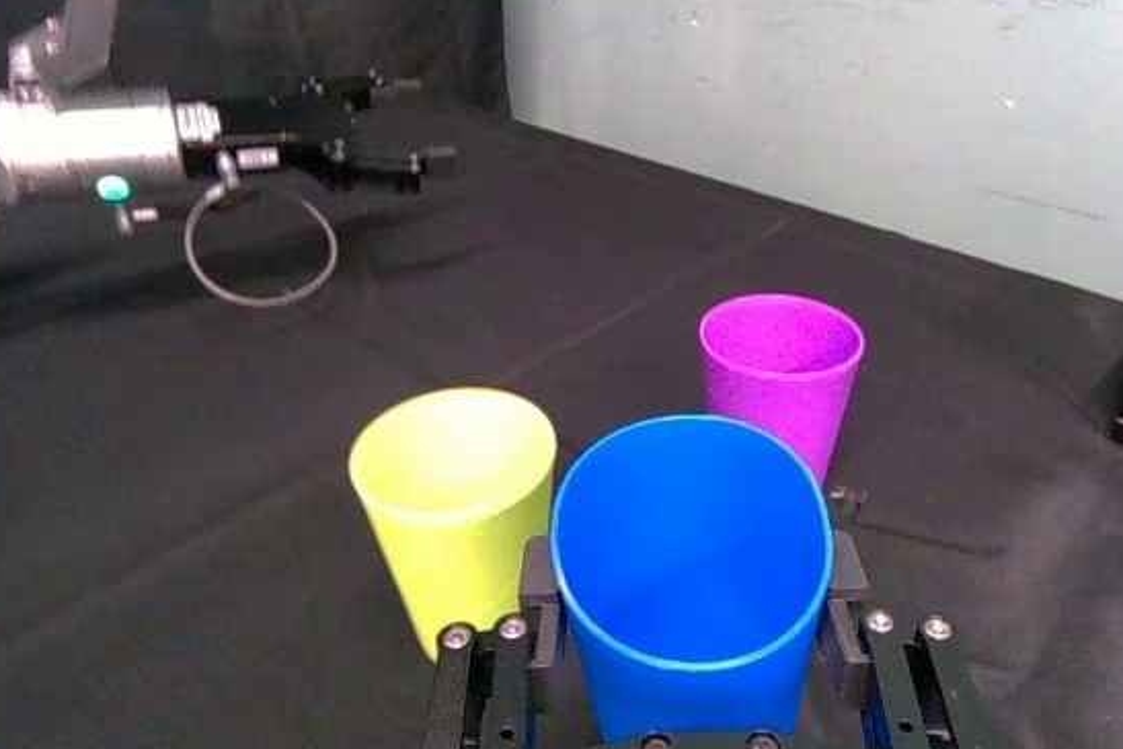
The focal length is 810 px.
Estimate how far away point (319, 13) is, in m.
0.891
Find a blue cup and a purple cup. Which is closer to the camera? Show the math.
Blue cup: pixel (690, 602), depth ≈ 20.2 cm
Purple cup: pixel (779, 378), depth ≈ 28.9 cm
Depths: 20.2 < 28.9
Closer to the camera: blue cup
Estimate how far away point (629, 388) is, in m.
0.429
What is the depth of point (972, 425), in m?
0.398
